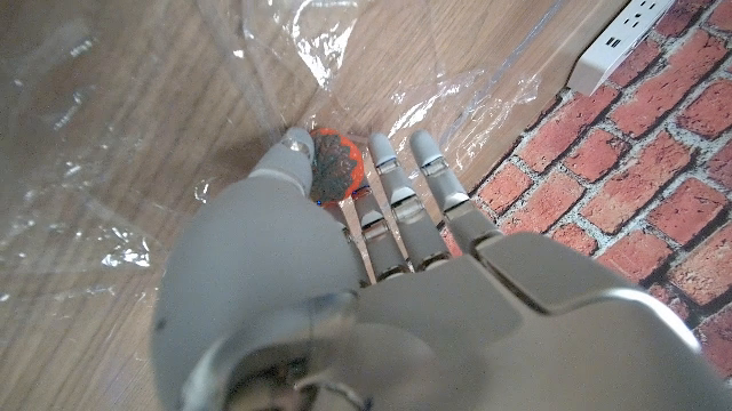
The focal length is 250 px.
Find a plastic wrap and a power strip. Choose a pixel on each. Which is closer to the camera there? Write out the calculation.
Plastic wrap: pixel (103, 171), depth ≈ 10.2 cm
Power strip: pixel (625, 41), depth ≈ 38.9 cm
Compare the depths: 10.2 < 38.9
Closer to the camera: plastic wrap
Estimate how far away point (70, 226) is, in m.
0.107
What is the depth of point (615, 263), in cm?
41.4
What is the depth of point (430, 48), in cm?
17.9
